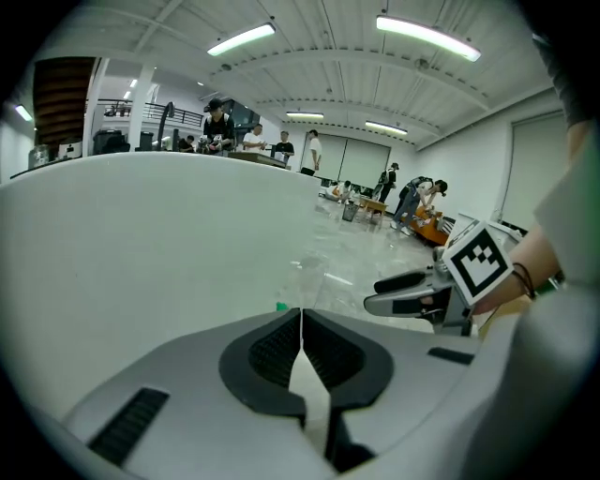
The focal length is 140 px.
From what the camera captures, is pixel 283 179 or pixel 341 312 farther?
pixel 341 312

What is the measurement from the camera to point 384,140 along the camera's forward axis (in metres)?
4.18

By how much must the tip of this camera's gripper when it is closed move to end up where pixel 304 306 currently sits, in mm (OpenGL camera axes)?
(19, -276, -557)

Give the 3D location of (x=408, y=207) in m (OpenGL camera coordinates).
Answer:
(2.434, 0.720, -2.661)

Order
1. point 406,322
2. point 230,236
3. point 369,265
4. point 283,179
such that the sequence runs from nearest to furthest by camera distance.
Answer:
point 230,236
point 283,179
point 406,322
point 369,265

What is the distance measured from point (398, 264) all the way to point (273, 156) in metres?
2.04

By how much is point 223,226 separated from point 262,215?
13.5 cm

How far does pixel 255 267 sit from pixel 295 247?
0.39 meters

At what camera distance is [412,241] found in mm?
2250

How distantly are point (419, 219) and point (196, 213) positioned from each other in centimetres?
350.4

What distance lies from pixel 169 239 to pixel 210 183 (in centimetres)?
10.2

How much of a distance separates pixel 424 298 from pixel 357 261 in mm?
1148

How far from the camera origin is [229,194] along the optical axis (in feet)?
0.77

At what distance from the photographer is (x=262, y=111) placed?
3919 millimetres

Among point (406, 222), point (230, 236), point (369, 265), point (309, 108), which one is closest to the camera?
point (230, 236)

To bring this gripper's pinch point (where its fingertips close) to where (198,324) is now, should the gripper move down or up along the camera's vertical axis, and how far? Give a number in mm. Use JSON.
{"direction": "down", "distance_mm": 127}

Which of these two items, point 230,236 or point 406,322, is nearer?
point 230,236

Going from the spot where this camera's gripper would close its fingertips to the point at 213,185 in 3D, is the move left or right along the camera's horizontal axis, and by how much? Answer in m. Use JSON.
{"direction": "left", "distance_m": 0.142}

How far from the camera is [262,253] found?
431 mm

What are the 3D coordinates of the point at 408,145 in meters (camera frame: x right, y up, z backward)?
(4.058, 3.499, -3.905)

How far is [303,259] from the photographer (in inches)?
42.17

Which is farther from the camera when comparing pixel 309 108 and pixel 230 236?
pixel 309 108

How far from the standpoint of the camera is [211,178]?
188 mm

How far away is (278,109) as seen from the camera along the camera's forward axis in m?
3.74

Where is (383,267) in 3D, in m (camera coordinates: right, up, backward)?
(0.778, -0.254, -1.173)

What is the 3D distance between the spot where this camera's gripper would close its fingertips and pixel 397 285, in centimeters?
19.6

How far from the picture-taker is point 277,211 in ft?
1.45
